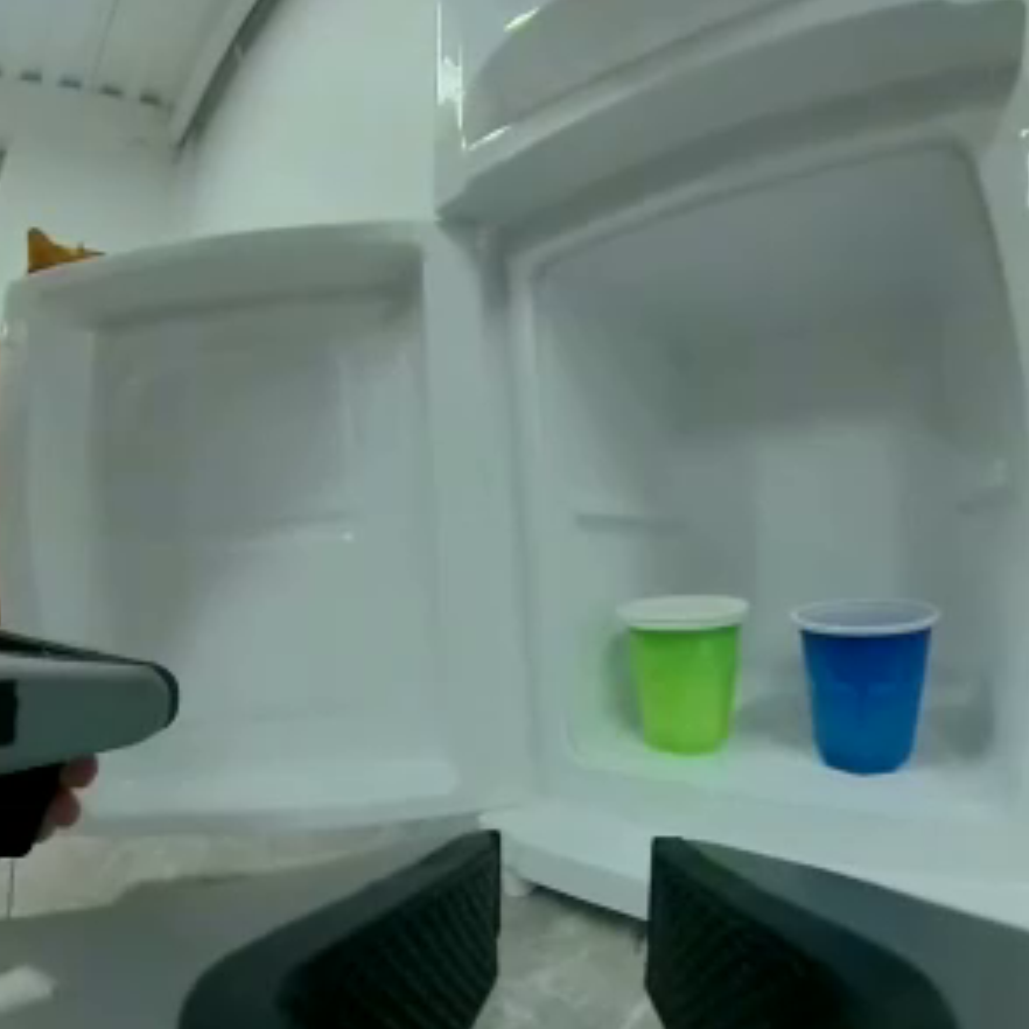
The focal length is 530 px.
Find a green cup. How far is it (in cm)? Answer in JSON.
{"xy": [677, 638], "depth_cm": 25.6}
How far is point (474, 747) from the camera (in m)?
0.271
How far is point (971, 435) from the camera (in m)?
0.268
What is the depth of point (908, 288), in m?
0.267
